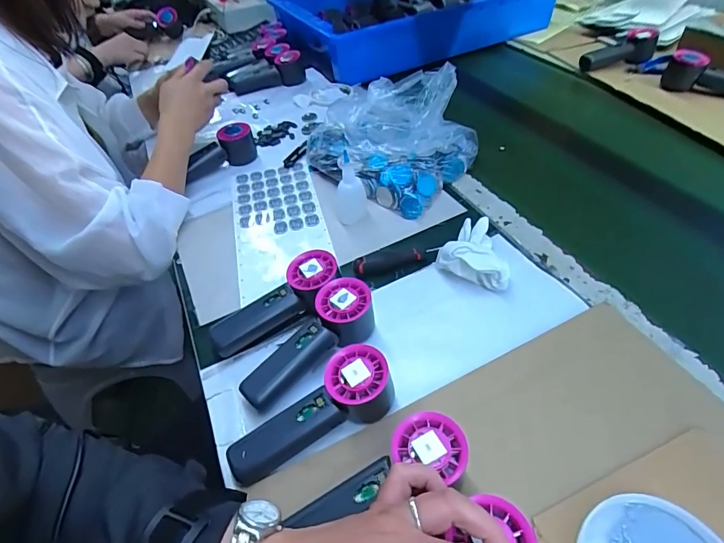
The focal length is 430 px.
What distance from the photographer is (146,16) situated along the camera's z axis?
1219 millimetres

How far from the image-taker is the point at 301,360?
0.420m

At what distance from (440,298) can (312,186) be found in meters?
0.293

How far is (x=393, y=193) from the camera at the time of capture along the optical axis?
60.4 cm

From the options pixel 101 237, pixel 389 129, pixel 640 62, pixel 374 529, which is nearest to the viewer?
pixel 374 529

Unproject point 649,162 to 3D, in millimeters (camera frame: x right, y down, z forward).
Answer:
(546, -207, 811)

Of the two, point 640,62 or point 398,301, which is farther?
point 640,62

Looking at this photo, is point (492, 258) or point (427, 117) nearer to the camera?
point (492, 258)

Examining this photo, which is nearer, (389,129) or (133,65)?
(389,129)

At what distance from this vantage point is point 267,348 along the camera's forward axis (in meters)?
0.471

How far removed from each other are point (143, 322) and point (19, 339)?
17.4cm

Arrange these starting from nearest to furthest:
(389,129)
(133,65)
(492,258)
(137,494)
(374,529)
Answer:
(374,529), (137,494), (492,258), (389,129), (133,65)

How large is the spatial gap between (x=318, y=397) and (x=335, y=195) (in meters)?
0.336

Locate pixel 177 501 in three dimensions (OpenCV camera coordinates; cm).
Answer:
(-12.2, 15.2, 28.3)

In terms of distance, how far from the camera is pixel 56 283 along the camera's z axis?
0.633 m

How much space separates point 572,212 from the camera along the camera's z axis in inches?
31.22

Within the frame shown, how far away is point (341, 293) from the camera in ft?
1.442

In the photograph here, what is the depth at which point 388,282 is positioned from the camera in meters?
0.521

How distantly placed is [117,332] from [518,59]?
1.026 metres

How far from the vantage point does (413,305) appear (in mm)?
485

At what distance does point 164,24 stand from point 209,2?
0.537 feet

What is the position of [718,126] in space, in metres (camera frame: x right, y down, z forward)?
(0.653, -0.266, 0.784)

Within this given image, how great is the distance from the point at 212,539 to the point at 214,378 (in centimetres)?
20.0
